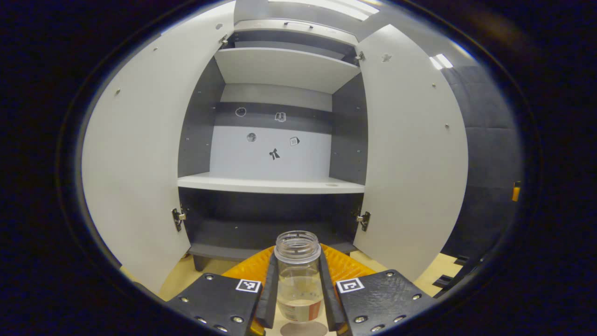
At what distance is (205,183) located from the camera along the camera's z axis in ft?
0.858

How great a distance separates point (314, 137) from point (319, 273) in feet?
1.933

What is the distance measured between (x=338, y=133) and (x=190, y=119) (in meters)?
0.523

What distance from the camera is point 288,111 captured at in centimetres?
58.5

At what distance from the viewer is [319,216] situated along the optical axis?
2.023 feet

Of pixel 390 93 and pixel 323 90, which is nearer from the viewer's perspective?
pixel 390 93

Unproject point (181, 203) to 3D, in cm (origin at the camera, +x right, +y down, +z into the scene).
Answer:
(-27.9, 9.2, 26.6)

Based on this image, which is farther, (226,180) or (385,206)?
(226,180)

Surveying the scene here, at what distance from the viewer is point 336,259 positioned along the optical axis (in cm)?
10.2

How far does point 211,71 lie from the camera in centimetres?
32.7

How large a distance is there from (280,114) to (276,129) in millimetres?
78

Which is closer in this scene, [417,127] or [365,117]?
[417,127]

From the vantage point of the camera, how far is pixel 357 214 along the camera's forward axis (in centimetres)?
38.1

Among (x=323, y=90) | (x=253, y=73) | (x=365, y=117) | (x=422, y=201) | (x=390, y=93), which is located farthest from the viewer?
(x=323, y=90)

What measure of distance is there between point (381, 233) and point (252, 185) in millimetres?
315

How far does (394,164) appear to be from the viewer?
272mm

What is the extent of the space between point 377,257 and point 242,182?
1.280 ft

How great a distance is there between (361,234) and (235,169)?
1.692 feet

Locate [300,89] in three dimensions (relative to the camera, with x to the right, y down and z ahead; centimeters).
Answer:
(1.0, -41.6, 58.9)

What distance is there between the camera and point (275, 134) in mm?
581

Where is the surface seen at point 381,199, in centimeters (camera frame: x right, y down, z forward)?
(19.3, 8.0, 30.3)

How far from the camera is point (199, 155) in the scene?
1.357 ft

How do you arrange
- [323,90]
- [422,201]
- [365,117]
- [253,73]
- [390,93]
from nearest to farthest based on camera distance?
[422,201]
[390,93]
[365,117]
[253,73]
[323,90]
